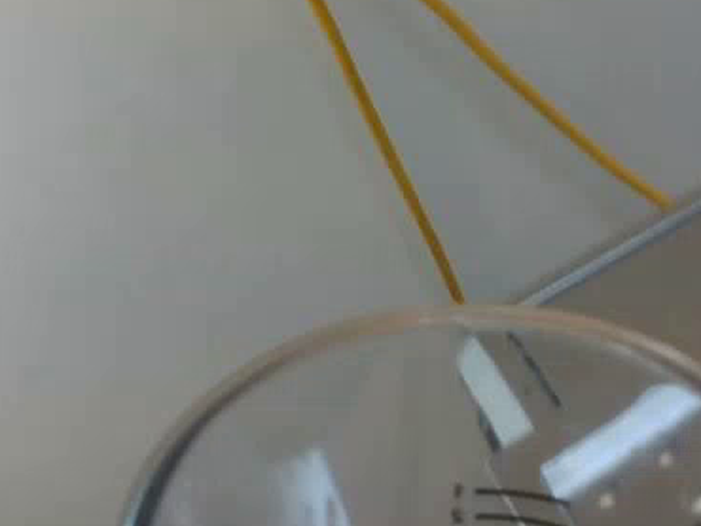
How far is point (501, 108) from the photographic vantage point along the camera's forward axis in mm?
979

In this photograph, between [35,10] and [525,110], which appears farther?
[525,110]

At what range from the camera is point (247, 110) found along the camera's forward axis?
0.92 metres

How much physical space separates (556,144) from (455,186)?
9.8 centimetres

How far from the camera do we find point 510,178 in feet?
3.31

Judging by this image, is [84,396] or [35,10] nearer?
[35,10]

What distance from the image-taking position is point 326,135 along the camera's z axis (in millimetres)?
944

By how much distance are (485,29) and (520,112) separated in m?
0.08

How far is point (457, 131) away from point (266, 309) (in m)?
0.22

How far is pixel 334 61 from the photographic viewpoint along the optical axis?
92.0cm

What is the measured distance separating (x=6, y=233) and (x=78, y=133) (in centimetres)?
9.7

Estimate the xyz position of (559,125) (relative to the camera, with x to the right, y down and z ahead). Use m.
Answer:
(0.180, -0.118, 0.995)

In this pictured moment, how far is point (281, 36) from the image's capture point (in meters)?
0.90

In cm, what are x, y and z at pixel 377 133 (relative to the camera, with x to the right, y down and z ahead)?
(2.3, -10.5, 94.5)

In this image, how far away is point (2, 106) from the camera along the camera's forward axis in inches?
34.05

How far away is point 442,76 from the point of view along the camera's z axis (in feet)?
3.12

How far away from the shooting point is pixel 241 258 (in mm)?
970

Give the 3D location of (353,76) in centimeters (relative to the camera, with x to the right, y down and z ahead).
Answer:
(0.3, -14.5, 91.6)

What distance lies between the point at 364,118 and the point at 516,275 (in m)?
0.22

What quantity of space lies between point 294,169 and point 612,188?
301 mm
